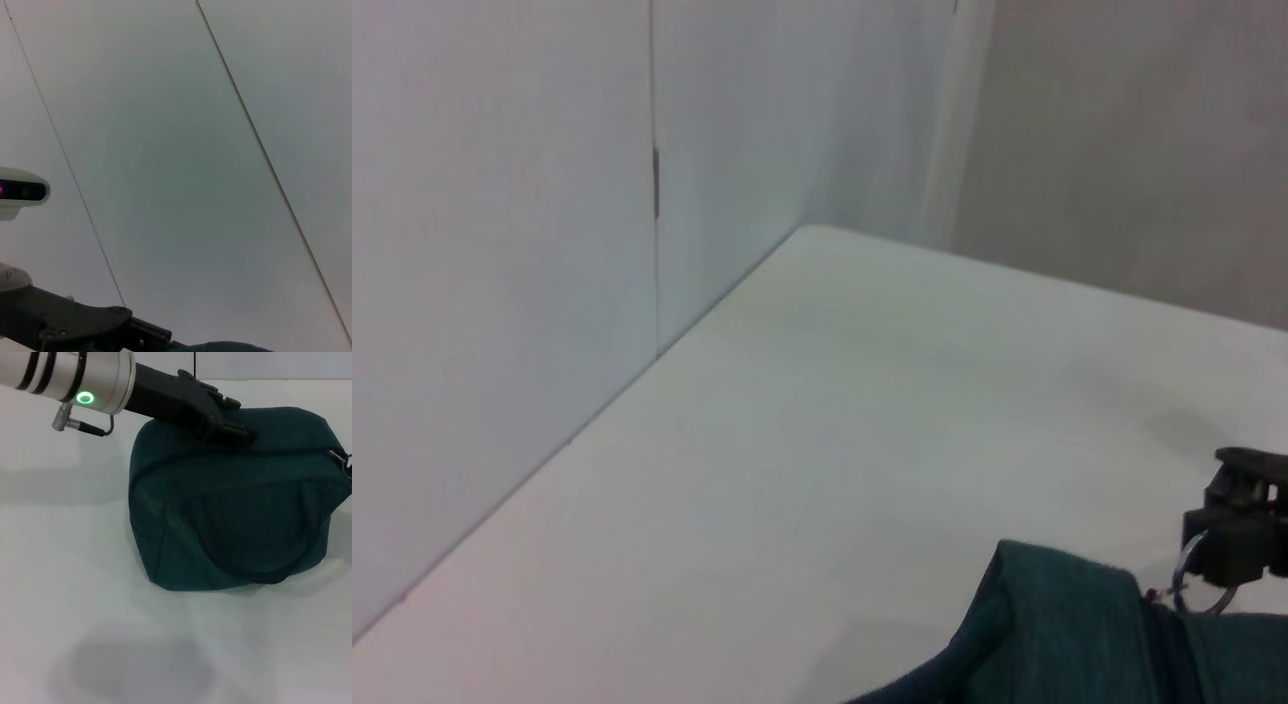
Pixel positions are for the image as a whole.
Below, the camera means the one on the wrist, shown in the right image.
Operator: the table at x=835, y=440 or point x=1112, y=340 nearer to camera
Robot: The table at x=835, y=440.
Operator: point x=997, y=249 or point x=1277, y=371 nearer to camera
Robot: Point x=1277, y=371.
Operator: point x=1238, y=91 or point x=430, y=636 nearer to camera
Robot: Point x=430, y=636.
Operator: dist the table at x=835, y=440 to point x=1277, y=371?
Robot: 13.7 in.
